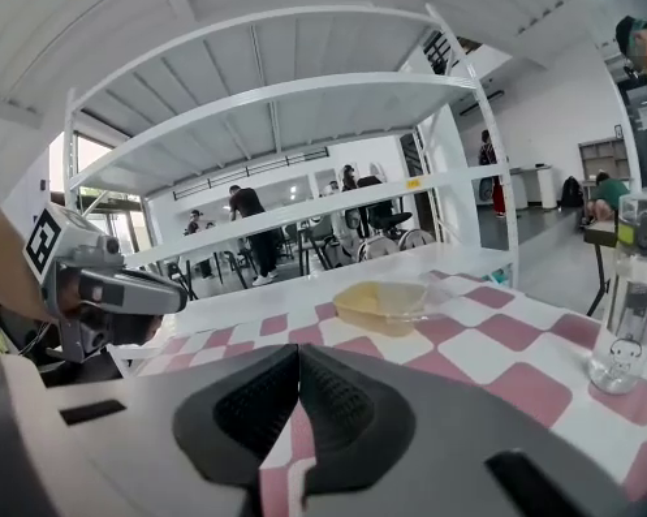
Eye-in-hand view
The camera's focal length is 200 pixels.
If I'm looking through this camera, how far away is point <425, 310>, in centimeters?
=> 34.8 centimeters
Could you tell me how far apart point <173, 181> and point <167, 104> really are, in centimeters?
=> 47.4 centimeters
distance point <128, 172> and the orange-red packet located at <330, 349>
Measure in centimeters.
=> not in the image
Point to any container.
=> <384, 302>
